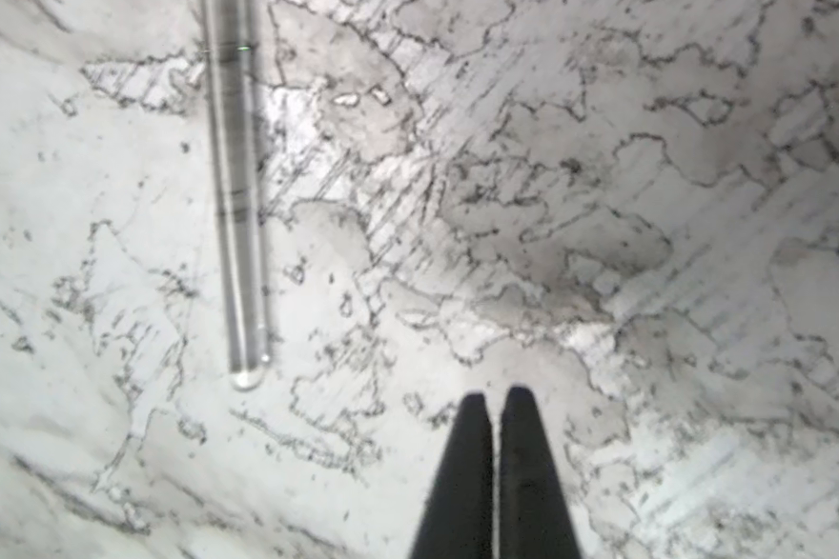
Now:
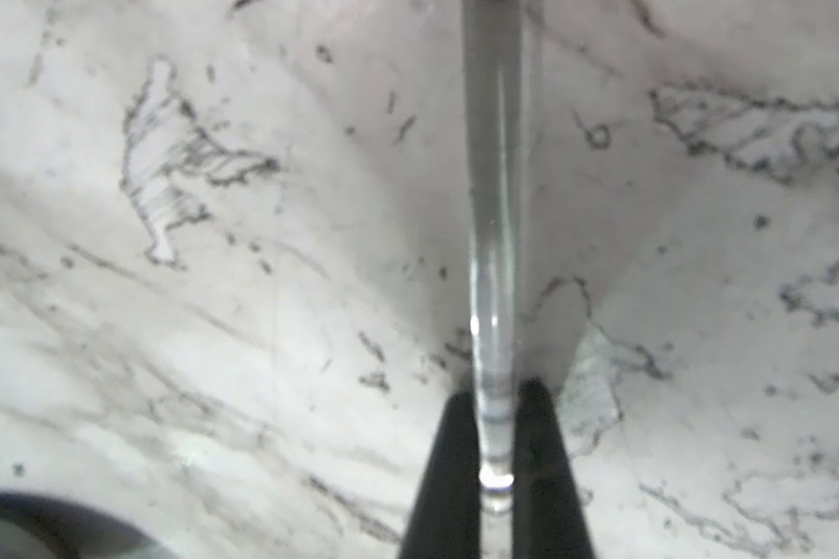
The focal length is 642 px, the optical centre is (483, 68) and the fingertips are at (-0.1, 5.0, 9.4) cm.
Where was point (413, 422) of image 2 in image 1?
[59, 380]
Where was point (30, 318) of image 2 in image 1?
out of view
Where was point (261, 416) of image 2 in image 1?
out of view
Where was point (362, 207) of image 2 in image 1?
out of view
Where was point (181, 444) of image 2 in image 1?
out of view
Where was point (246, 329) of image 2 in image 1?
out of view
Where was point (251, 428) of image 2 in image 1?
out of view
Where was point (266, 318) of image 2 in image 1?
out of view
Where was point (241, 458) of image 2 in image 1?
out of view
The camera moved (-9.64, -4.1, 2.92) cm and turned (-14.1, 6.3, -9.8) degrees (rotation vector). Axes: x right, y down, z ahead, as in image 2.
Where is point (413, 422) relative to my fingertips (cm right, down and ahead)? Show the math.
Same point in image 1: (59, 380)
Lens distortion: small
Corrected for the turn = (59, 380) rotated by (14.1, -6.3, 9.8) degrees = (-49, 140)
Shift in x = -49 - 413 = -462 px
Pixels from centre = -49 - 483 = -532 px
Depth = (focal length * move right - pixels from centre * move ahead) / shift = (642 * (-9.64) - (-532) * 2.92) / (-462) = (-6188.88 - (-1553.44)) / (-462) = -4635.44 / (-462) = 10.0 cm
Right of the camera ~ -1.1 cm
Down from the camera ~ 5.2 cm
Offset = (right, down, depth) - fingertips = (-1.1, 5.2, 10.0) - (-0.1, 5.0, 9.4) = (-1.0, 0.2, 0.6) cm
Would closing now pinch that exact spot? yes
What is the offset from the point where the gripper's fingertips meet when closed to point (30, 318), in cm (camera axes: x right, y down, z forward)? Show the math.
Same point in image 1: out of view, so can't triangulate
Depth by eye ~ 9.9 cm
Right of the camera ~ -7.0 cm
Down from the camera ~ 3.6 cm
Offset = (right, down, depth) - fingertips = (-7.0, 3.6, 9.9) - (-0.1, 5.0, 9.4) = (-6.9, -1.4, 0.5) cm
Would closing now pinch that exact spot? no
